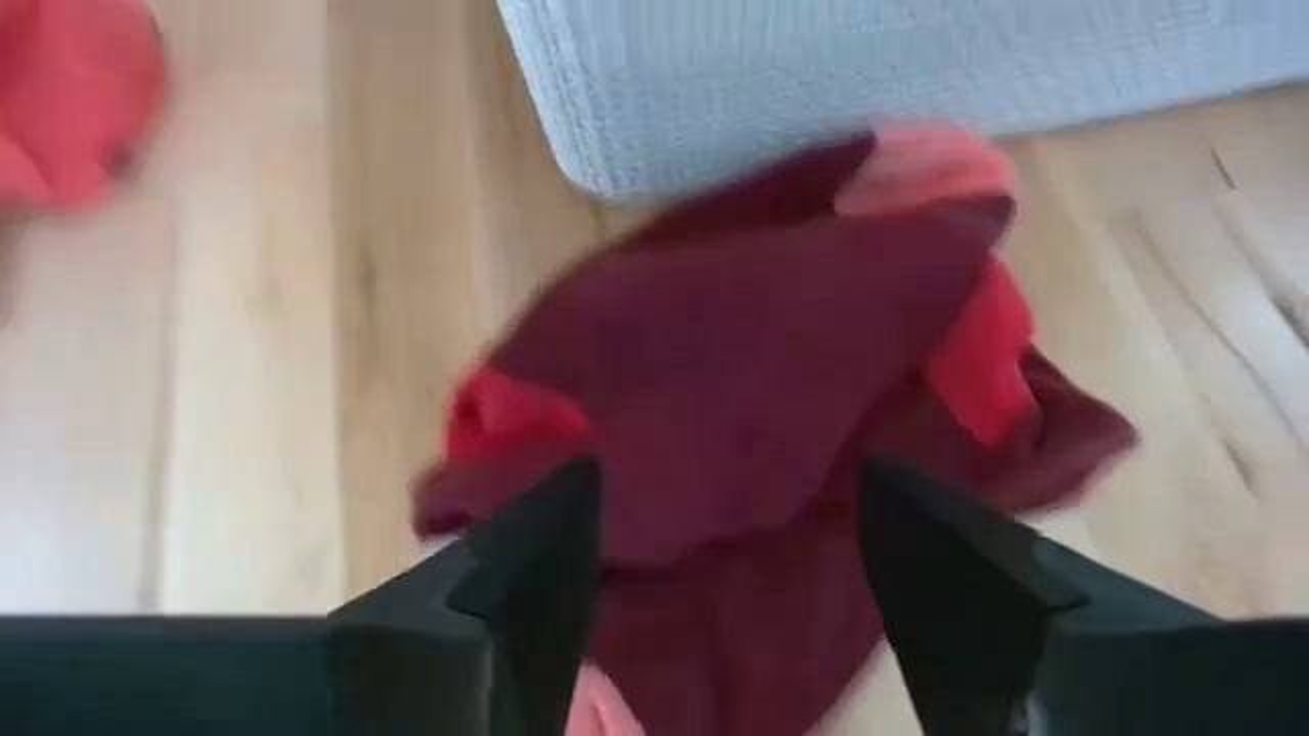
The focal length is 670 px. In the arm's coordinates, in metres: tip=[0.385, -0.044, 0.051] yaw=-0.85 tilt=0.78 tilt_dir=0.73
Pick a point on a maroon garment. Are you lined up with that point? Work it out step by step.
Maroon garment: at (778, 350)
Spot straight below the gripper: (716, 521)
Error right in the picture ≈ 0.013 m
Error up in the picture ≈ 0.033 m
Picture right, in the arm's axes = (cos(yaw), sin(yaw)) = (cos(-0.85), sin(-0.85)) = (0.660, -0.751)
Picture up, in the arm's axes = (-sin(yaw), cos(yaw)) = (0.751, 0.660)
Move = error right · picture right + error up · picture up = 0.013 · (0.660, -0.751) + 0.033 · (0.751, 0.660) = (0.033, 0.012) m
Goal = tip + move = (0.385, -0.044) + (0.033, 0.012) = (0.418, -0.032) m
Length of the move = √(0.033² + 0.012²) = 0.035 m
Lined up (within 0.02 m)? 0.035 ≥ 0.02, so no
